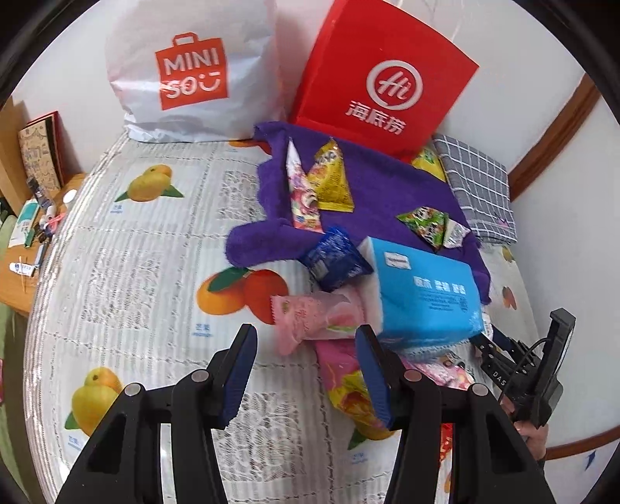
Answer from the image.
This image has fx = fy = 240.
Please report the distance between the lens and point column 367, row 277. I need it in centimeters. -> Approximately 19.4 cm.
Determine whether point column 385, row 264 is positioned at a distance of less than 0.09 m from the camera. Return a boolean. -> False
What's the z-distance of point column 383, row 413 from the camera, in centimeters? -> That's 6.9 cm.
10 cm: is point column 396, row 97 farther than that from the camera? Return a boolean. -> True
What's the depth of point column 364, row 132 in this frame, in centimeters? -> About 32.3 cm from the camera.
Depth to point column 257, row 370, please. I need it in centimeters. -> Somewhere near 17.5 cm.
